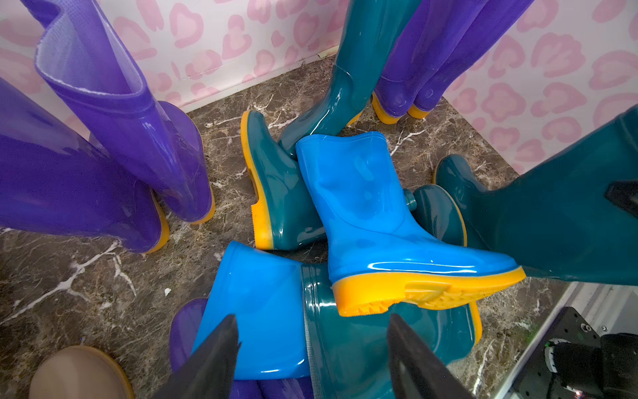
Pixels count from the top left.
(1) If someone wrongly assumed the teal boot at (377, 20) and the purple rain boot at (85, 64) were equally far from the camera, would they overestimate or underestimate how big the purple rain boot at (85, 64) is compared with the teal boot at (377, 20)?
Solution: Overestimate.
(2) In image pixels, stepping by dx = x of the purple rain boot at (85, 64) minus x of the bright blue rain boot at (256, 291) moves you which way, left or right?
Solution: Left.
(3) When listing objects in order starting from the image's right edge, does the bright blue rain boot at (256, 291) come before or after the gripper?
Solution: After.
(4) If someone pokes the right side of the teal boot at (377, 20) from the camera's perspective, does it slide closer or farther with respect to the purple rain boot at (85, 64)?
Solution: Closer.
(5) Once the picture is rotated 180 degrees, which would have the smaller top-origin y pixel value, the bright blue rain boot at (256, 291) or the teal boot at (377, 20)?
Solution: The bright blue rain boot.
